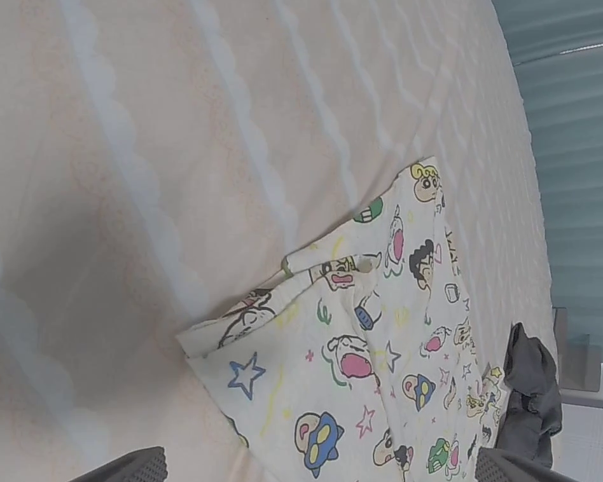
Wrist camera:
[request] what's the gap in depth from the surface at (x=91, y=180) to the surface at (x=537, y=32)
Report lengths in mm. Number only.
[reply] 872
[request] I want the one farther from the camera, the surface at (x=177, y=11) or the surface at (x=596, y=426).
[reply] surface at (x=596, y=426)
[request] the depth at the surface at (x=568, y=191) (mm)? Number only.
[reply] 1222
